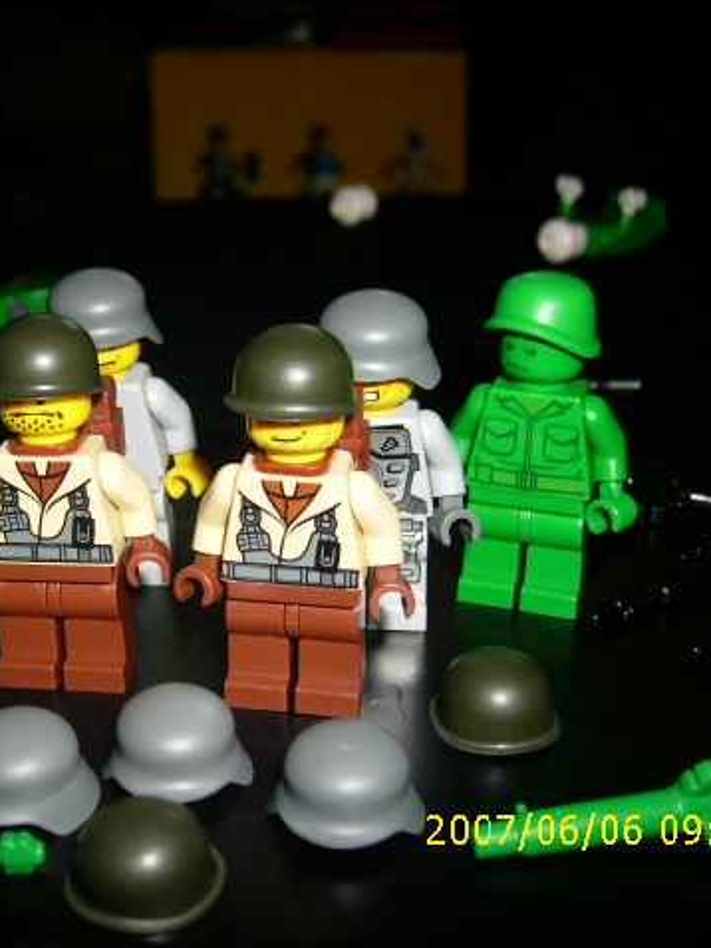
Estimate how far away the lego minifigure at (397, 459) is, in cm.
14.6
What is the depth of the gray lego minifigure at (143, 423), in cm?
16.0
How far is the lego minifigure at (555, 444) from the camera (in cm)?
14.7
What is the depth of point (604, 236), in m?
0.333
